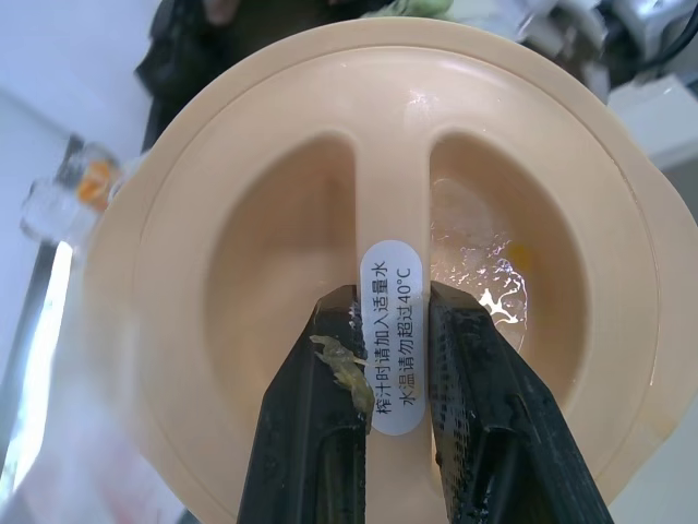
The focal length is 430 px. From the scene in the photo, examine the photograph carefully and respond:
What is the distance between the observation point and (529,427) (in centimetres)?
6.0

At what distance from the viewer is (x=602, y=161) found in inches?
3.98

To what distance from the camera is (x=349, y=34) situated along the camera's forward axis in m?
0.103

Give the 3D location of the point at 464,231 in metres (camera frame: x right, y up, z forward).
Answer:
(0.030, 0.008, 0.113)

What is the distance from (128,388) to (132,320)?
0.60 inches

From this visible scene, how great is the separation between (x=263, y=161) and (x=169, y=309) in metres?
0.040

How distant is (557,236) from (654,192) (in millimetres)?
24

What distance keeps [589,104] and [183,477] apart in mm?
128

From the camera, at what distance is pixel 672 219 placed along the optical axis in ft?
0.323

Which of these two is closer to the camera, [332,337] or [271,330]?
[332,337]

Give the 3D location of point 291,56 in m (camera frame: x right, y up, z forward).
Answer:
(-0.014, 0.050, 0.103)

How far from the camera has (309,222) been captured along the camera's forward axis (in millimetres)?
110

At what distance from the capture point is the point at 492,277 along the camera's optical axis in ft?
0.369

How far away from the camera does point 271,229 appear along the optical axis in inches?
4.29

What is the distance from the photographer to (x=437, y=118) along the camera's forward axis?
3.88 inches

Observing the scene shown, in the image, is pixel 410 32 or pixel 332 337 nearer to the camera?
pixel 332 337

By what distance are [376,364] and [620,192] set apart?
70mm

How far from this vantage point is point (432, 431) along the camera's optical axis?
0.091 m

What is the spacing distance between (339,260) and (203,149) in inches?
1.65

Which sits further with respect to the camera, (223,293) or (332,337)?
(223,293)

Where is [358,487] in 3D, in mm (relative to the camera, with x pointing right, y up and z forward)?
(1, -32, 61)
